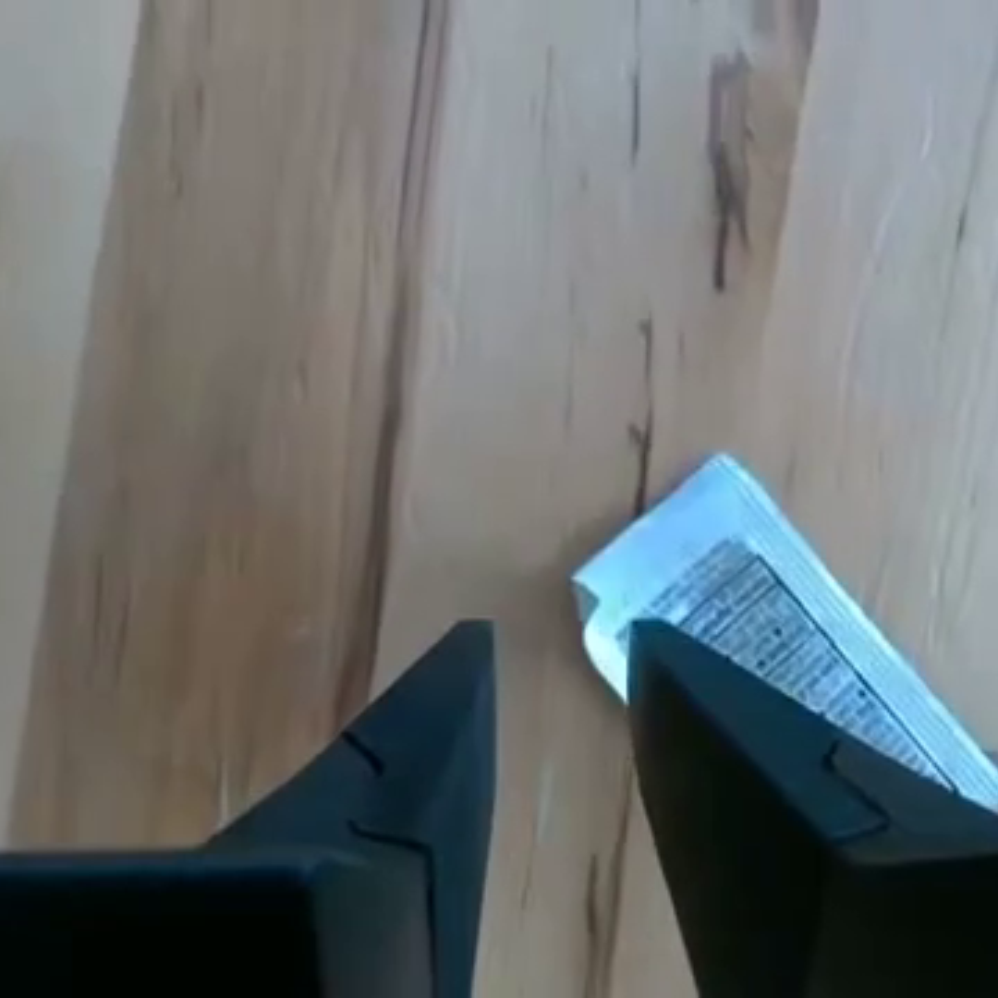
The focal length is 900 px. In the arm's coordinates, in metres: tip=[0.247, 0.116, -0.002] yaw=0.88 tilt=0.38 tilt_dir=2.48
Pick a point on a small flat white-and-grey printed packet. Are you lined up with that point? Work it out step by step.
Small flat white-and-grey printed packet: at (780, 636)
Where the gripper would land: (572, 646)
Gap right in the picture ≈ 0.026 m
Gap up in the picture ≈ 0.002 m
Picture right, in the arm's axes = (cos(yaw), sin(yaw)) = (cos(0.88), sin(0.88)) = (0.637, 0.771)
Picture up, in the arm's axes = (-sin(yaw), cos(yaw)) = (-0.771, 0.637)
Move = gap right × picture right + gap up × picture up = 0.026 × (0.637, 0.771) + 0.002 × (-0.771, 0.637) = (0.015, 0.021) m
Target = tip + move = (0.247, 0.116) + (0.015, 0.021) = (0.262, 0.137) m
Length of the move = √(0.015² + 0.021²) = 0.026 m
Lined up (within 0.02 m)? 0.026 ≥ 0.02, so no
